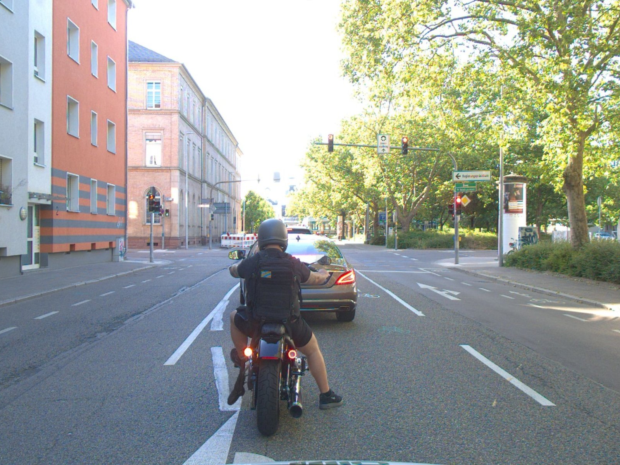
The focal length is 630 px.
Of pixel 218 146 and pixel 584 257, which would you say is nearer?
pixel 584 257

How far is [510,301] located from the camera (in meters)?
14.4

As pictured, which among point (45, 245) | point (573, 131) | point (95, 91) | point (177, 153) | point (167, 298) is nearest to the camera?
point (167, 298)

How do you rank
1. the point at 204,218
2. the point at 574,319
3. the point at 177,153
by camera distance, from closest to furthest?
the point at 574,319 < the point at 177,153 < the point at 204,218

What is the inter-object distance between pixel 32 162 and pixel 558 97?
1652 centimetres

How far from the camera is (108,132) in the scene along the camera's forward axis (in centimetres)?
2822

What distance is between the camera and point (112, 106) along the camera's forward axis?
94.4 feet

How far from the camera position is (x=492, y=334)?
31.3ft

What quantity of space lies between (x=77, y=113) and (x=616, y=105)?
2065 cm

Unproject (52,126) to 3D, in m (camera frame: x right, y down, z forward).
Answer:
(-9.00, -3.53, 21.80)

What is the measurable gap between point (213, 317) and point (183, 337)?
203 cm

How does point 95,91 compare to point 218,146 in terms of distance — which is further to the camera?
point 218,146

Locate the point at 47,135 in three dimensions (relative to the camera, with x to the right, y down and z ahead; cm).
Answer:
(-900, -319, 2138)

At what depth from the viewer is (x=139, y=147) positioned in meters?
48.0

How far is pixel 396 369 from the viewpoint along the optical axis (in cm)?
706

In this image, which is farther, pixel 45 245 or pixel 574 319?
pixel 45 245

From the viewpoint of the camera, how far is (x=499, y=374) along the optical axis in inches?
269

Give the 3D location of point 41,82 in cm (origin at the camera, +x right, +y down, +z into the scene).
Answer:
(-896, -478, 2080)

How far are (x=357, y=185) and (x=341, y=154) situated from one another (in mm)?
3850

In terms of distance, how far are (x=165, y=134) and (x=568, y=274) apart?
34861 mm

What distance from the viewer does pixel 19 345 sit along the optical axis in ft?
28.6

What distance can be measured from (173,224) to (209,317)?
124ft

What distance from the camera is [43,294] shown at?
15.2 metres
